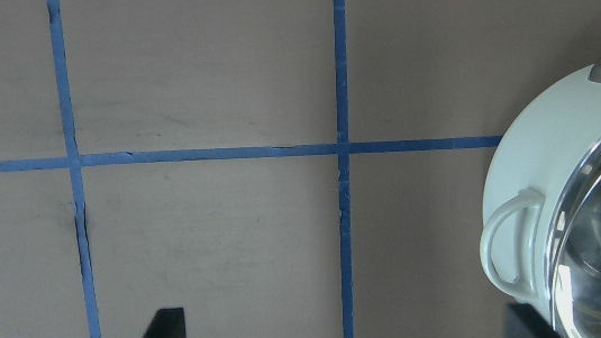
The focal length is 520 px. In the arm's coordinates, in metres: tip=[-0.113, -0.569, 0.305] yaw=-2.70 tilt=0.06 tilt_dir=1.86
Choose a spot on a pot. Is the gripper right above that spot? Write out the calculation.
Pot: pixel (570, 190)
Where the gripper would land: (317, 138)
Offset right in the picture ≈ 0.156 m
Offset up in the picture ≈ -0.009 m
Picture right, in the arm's axes = (cos(yaw), sin(yaw)) = (cos(-2.70), sin(-2.70)) = (-0.904, -0.427)
Picture up, in the arm's axes = (-sin(yaw), cos(yaw)) = (0.427, -0.904)
Move = offset right × picture right + offset up × picture up = 0.156 × (-0.904, -0.427) + (-0.009) × (0.427, -0.904) = (-0.145, -0.058) m
Goal = tip + move = (-0.113, -0.569) + (-0.145, -0.058) = (-0.258, -0.627) m
Distance to move = √((-0.145)² + (-0.058)²) = 0.156 m
Lined up (within 0.02 m)? 0.156 ≥ 0.02, so no
